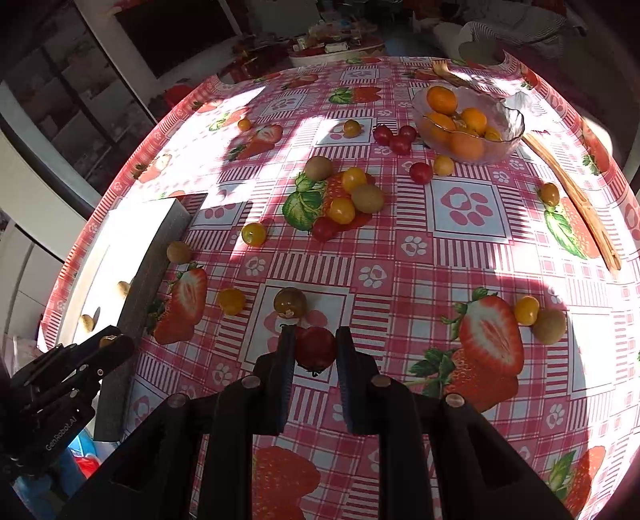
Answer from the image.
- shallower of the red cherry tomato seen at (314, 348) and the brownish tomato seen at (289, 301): the red cherry tomato
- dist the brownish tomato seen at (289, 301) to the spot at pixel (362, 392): 96 mm
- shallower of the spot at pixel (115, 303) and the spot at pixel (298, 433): the spot at pixel (298, 433)
